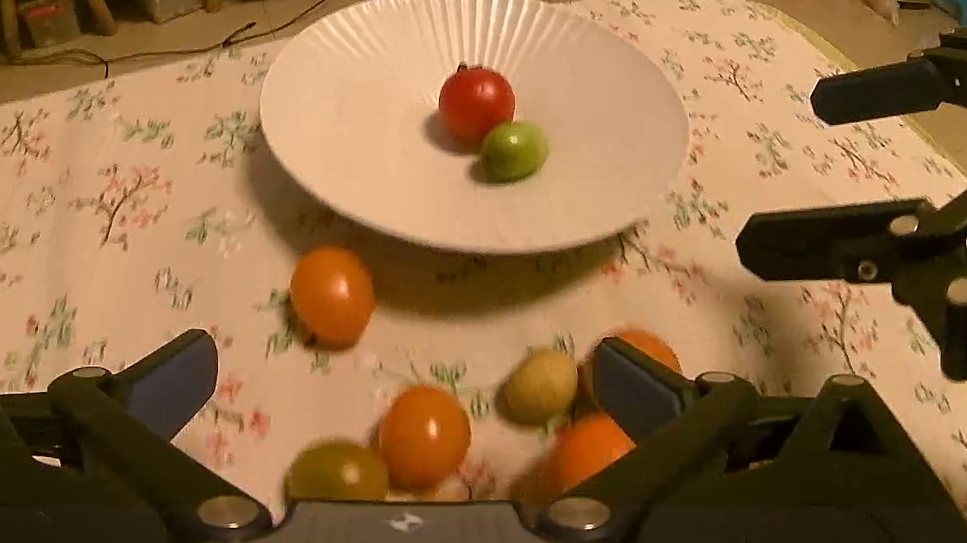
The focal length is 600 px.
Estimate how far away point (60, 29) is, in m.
1.04
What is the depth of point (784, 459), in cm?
6.1
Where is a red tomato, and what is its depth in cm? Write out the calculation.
Location: (477, 104)
Edge pixels: (443, 122), (506, 78)
Apparent size = sqrt((506 - 443)^2 + (122 - 78)^2) = 77 px
Physical size: about 3.9 cm
Depth = focal length * physical size / apparent size = 600 * 3.9 / 77 = 30.4 cm
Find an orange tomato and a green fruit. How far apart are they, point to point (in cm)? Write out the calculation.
Orange tomato: at (333, 295), depth: about 21.7 cm
Green fruit: at (513, 151), depth: about 27.3 cm
Offset in the image plane: about 9.6 cm
Depth offset = 27.3 - 21.7 = 5.6 cm
Distance = sqrt(offset in the image plane^2 + depth offset^2) = sqrt(9.6^2 + 5.6^2) = 11.1 cm
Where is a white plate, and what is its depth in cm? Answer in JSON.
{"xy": [344, 151], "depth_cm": 27.5}
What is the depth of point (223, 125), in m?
0.32
